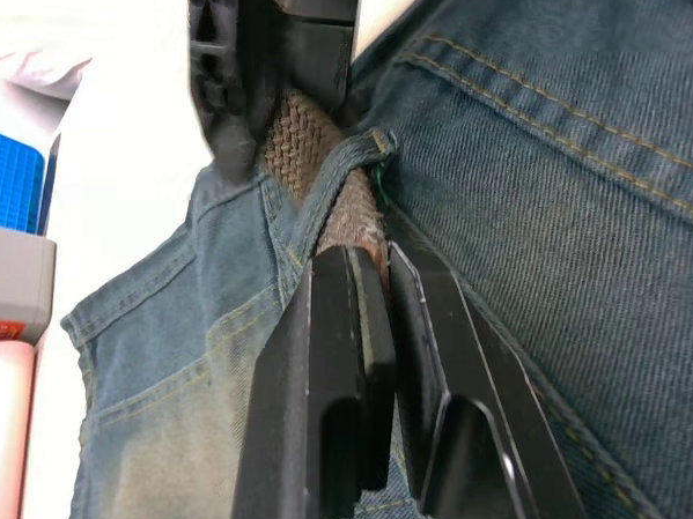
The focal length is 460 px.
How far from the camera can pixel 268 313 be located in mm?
152

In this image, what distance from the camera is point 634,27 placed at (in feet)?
0.318

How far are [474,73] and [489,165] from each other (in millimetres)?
27

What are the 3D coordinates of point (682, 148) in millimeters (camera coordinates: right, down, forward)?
(62, -21, 85)

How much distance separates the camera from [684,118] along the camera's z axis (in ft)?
0.284

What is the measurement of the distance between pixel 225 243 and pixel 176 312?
0.072 meters

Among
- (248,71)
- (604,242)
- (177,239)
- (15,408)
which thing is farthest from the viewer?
(15,408)

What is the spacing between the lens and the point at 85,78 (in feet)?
2.299

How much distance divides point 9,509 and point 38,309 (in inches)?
6.92

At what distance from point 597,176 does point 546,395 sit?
0.148 feet

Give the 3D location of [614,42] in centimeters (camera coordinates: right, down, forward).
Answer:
(5.8, -4.7, 9.9)

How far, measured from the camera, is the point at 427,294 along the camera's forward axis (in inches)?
2.70

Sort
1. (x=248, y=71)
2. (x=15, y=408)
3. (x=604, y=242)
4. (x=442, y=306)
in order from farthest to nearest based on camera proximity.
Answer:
(x=15, y=408)
(x=248, y=71)
(x=604, y=242)
(x=442, y=306)

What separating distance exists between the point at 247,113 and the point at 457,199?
0.061m

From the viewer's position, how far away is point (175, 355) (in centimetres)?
22.0

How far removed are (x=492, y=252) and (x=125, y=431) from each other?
0.222 metres

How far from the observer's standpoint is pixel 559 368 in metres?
0.088

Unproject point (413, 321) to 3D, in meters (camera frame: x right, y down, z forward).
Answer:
(0.010, 0.009, 0.068)

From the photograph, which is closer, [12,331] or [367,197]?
[367,197]

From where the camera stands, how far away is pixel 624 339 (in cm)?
8.2

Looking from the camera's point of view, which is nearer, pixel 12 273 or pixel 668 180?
pixel 668 180

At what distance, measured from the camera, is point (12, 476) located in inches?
14.63
